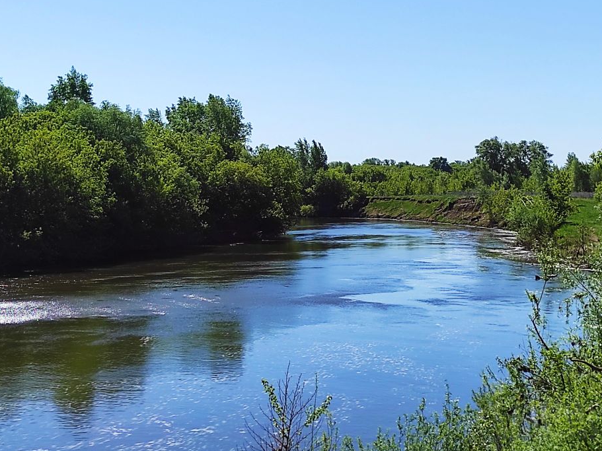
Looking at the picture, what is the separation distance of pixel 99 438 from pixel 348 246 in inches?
1964

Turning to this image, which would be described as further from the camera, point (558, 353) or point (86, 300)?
point (86, 300)

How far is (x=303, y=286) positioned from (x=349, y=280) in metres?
4.30

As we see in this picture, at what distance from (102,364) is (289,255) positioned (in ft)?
112

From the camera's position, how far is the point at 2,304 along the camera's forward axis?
3378 centimetres

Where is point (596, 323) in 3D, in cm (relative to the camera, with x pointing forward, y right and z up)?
(1392, 601, -200)

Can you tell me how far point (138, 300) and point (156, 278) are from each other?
773cm

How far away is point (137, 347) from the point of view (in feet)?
83.0

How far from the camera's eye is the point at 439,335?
88.0 ft

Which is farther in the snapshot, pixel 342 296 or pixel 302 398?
pixel 342 296

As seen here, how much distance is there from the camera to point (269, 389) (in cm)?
977

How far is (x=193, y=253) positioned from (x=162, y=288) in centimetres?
2054

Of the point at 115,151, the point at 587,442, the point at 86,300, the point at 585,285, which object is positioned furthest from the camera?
the point at 115,151

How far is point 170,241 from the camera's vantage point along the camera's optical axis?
208ft

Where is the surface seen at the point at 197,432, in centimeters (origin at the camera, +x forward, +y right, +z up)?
(1708, -255, -513)

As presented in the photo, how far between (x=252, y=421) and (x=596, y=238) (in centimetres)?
4163

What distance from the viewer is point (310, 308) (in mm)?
33265

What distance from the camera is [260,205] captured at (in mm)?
74566

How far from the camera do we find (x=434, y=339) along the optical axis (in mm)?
26051

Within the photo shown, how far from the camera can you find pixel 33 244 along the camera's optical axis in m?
47.6

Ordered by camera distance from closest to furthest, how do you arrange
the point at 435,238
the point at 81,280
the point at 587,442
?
the point at 587,442 → the point at 81,280 → the point at 435,238

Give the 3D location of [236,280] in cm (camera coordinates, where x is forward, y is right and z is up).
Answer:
(4178, -391, -334)

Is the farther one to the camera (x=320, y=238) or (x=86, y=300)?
(x=320, y=238)
